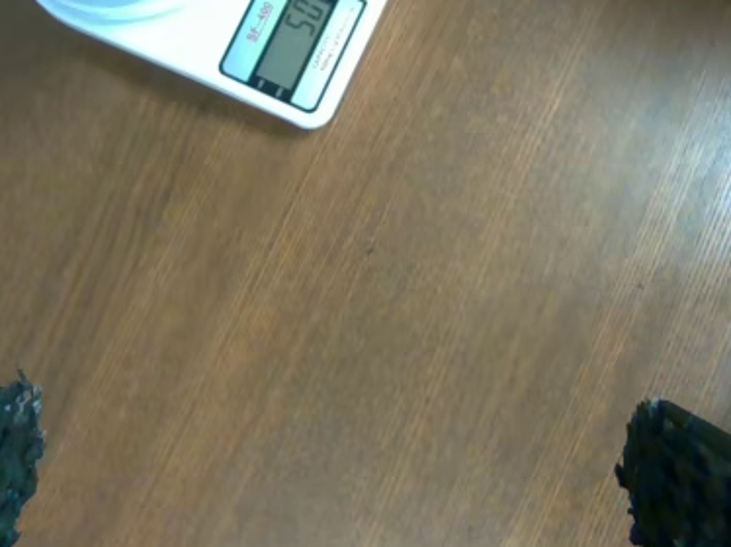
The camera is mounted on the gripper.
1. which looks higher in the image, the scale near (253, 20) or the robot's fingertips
the scale near (253, 20)
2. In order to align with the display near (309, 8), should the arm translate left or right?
left
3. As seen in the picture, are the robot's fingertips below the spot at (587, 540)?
no
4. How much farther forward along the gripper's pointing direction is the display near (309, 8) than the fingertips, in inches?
10.8
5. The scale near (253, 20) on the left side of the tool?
yes
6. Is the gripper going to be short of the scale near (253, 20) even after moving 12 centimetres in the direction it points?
yes
